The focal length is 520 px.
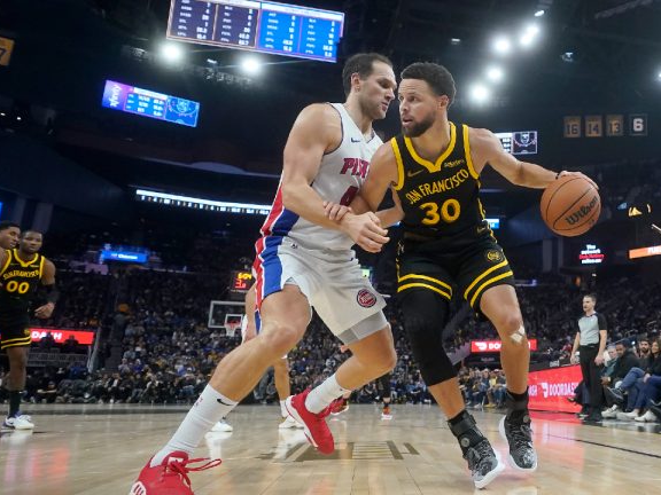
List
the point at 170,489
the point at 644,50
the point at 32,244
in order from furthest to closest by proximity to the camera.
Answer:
the point at 644,50, the point at 32,244, the point at 170,489

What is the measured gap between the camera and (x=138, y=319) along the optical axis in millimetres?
23932

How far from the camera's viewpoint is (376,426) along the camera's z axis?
281 inches

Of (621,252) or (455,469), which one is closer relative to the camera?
(455,469)

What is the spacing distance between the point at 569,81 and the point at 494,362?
15.3 meters

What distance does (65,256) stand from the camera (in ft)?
81.1

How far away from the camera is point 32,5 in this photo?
2193cm

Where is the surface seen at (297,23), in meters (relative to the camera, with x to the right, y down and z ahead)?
(-1.11, -7.67, 17.84)

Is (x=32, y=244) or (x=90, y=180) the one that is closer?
(x=32, y=244)

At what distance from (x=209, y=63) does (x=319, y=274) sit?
78.5 ft

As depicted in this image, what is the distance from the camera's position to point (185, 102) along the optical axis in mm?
25413

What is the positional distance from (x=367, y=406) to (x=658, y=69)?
20590mm

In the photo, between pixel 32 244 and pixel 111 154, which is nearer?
pixel 32 244

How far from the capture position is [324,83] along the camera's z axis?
26214mm

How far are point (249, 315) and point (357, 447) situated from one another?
79.9 inches

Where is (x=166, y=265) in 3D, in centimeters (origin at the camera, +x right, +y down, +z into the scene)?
(-873, 95, 2803)

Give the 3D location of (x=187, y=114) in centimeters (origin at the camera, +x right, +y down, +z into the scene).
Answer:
(-691, -648, 2539)

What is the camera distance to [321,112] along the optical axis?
2.72 m

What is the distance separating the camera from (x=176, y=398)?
16.6 meters

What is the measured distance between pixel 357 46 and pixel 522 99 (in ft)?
40.9

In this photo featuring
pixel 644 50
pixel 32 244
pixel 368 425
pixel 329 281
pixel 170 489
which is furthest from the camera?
pixel 644 50

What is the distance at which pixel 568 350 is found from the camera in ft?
65.0

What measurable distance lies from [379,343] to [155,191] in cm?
2717
